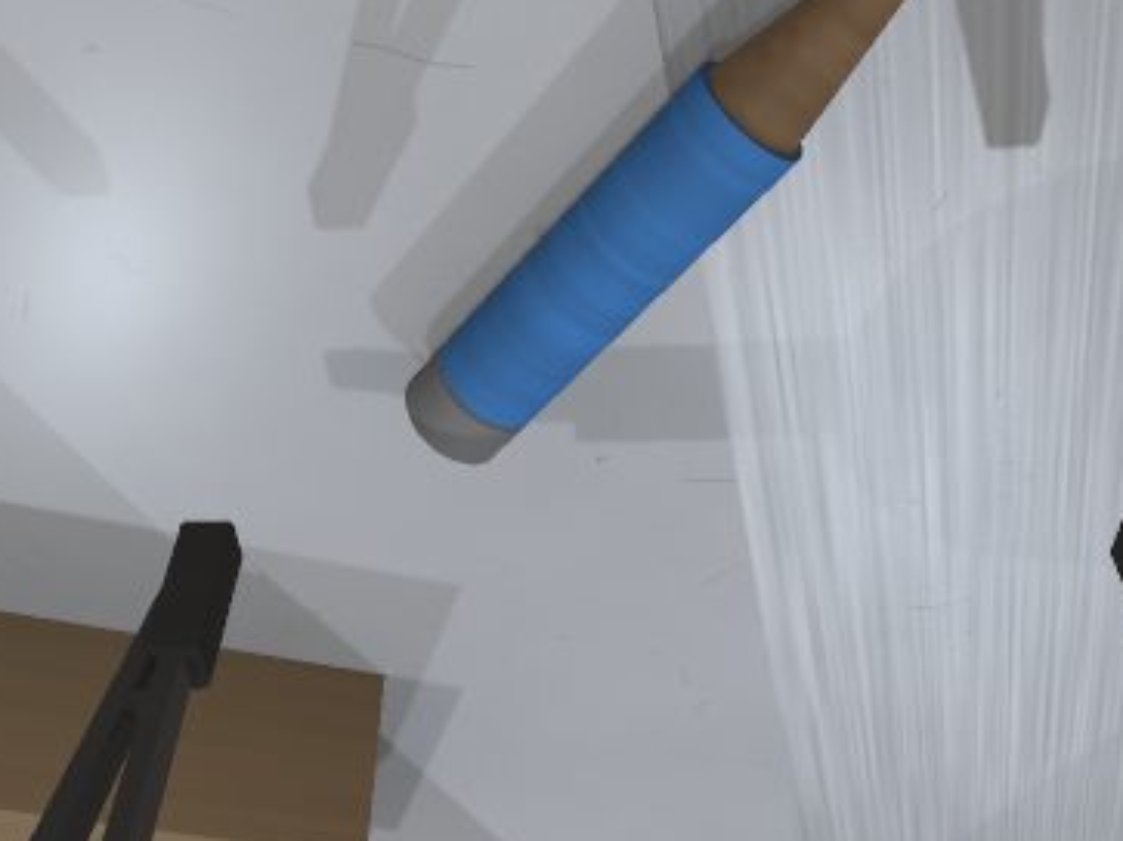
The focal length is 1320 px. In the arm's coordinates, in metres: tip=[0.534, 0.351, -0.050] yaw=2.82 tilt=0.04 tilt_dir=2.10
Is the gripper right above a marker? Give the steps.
Marker: at (669, 196)
Spot straight below the gripper: (655, 347)
Gap right in the picture: about -0.001 m
Gap up in the picture: about 0.035 m
Picture right, in the arm's axes = (cos(yaw), sin(yaw)) = (cos(2.82), sin(2.82)) = (-0.949, 0.316)
Picture up, in the arm's axes = (-sin(yaw), cos(yaw)) = (-0.316, -0.949)
Move = gap right * picture right + gap up * picture up = -0.001 * (-0.949, 0.316) + 0.035 * (-0.316, -0.949) = (-0.010, -0.034) m
Goal = tip + move = (0.534, 0.351) + (-0.010, -0.034) = (0.524, 0.317) m
Length of the move = sqrt((-0.010)^2 + (-0.034)^2) = 0.035 m
Lined up (within 0.02 m)? 0.035 >= 0.02, so no
